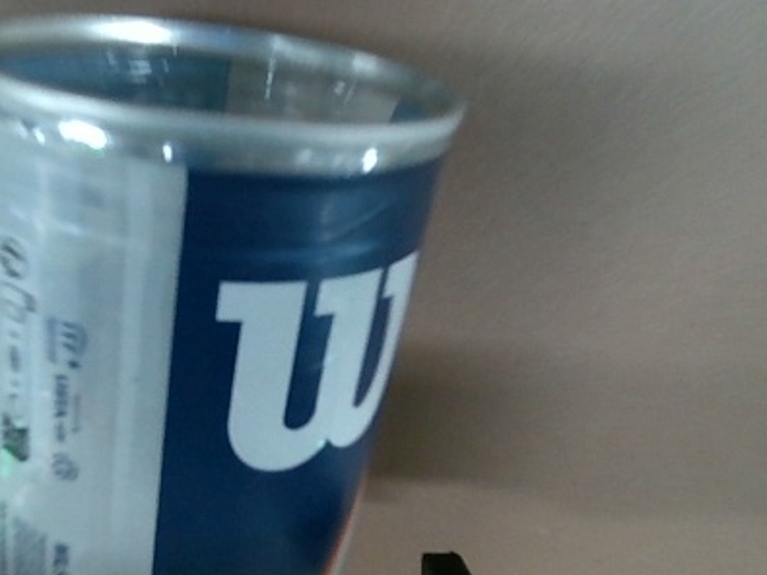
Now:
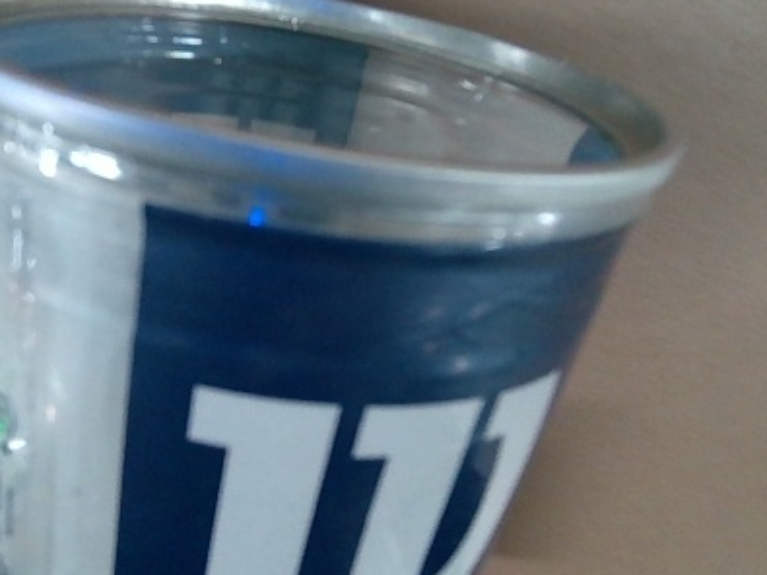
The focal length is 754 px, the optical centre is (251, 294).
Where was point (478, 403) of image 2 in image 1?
moved
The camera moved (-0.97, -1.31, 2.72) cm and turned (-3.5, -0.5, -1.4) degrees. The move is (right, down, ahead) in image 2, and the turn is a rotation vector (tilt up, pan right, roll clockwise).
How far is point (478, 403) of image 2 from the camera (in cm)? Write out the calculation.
Same point in image 1: it moved, so can't triangulate
Depth ≈ 9.4 cm
